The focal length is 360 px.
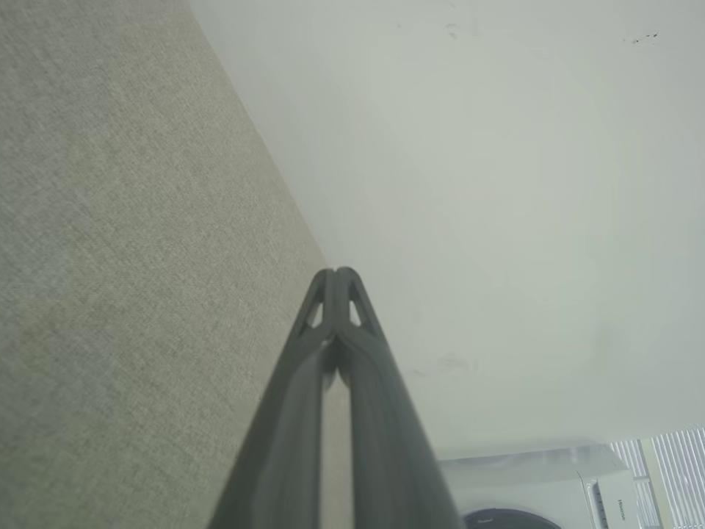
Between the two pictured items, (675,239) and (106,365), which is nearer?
(106,365)

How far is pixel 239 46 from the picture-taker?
0.526 meters

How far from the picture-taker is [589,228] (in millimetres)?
651

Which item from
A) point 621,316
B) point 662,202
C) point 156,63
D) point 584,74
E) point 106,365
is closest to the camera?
point 106,365

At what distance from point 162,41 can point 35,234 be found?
0.577 feet

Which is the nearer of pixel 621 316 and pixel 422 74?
pixel 422 74

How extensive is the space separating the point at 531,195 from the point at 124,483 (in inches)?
26.01

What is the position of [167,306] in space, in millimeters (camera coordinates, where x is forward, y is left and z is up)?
(191, 97, -22)

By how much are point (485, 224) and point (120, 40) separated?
23.64 inches

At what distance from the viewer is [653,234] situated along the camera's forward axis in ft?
2.088

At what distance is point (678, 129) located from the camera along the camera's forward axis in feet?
1.713

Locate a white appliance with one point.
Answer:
(546,478)

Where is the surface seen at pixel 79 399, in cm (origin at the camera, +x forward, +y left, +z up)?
(14.2, 10.8, -5.4)

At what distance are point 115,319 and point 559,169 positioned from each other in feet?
2.145

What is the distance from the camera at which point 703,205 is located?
0.584 metres

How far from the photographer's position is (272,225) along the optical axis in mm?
324

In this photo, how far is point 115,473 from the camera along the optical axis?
0.148 meters

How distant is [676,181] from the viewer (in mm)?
570
